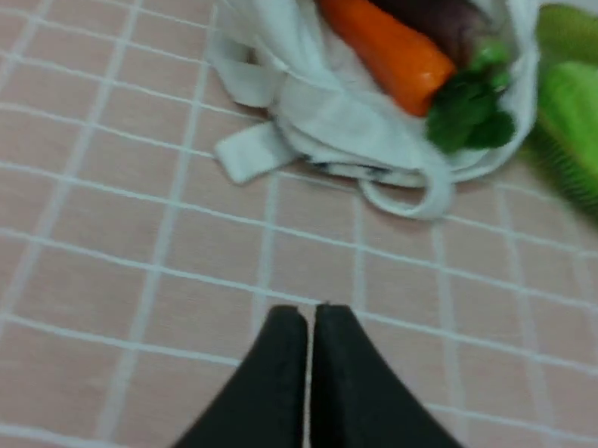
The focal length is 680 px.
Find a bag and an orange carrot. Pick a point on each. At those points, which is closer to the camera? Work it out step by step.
Bag: at (264, 7), depth ≈ 28.6 cm
Orange carrot: at (408, 66), depth ≈ 39.5 cm
Compare the depths: 28.6 < 39.5
Answer: bag
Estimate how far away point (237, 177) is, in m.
0.33
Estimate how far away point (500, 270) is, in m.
0.36
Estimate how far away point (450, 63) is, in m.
0.39
